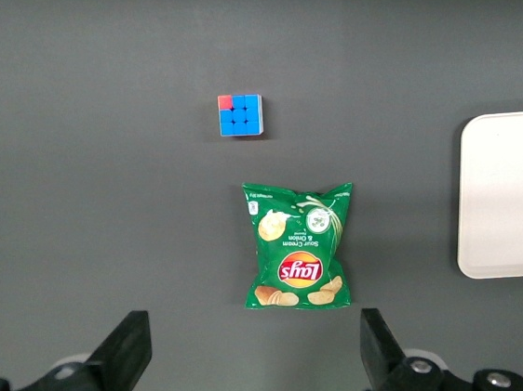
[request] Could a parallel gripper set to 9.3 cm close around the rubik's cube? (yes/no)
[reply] Yes.
